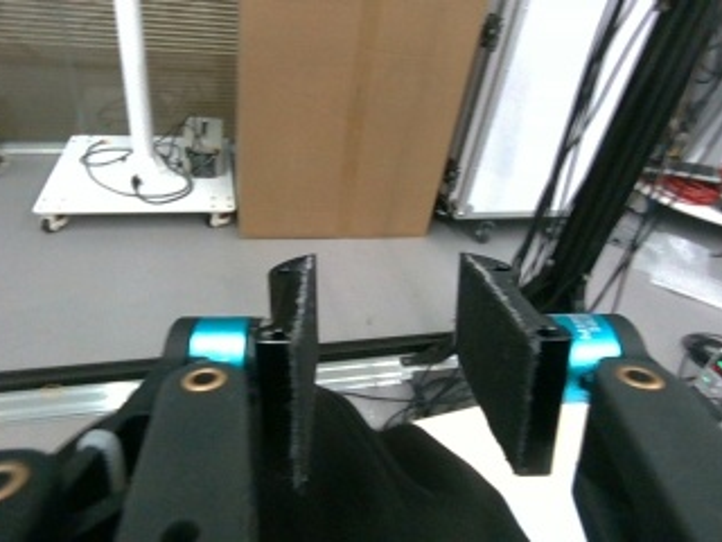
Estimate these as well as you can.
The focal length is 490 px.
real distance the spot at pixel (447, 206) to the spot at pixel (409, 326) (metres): 0.6
